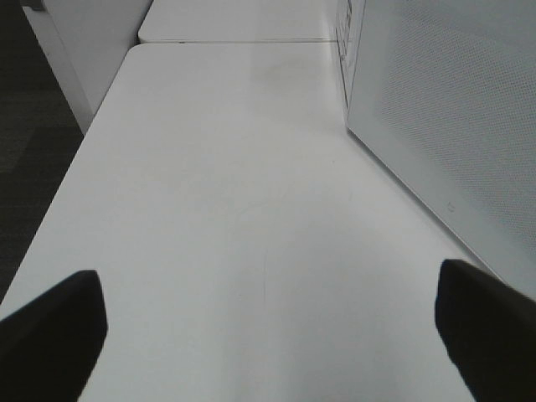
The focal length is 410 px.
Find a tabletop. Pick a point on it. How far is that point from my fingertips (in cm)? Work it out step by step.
Where the fingertips would meet: pixel (266, 291), depth: about 12.1 cm
Tabletop: pixel (252, 210), depth: about 45.9 cm
Ahead = object depth - fingertip depth = 45.9 - 12.1 = 33.8 cm
Right of the fingertips: about -1.5 cm
Down from the fingertips: about -0.1 cm
Total distance = sqrt(ahead^2 + right^2 + down^2) = sqrt(33.8^2 + (-1.5)^2 + (-0.1)^2) = 33.8 cm
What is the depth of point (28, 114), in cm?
176.5
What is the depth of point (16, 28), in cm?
228.0
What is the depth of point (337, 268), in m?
0.41
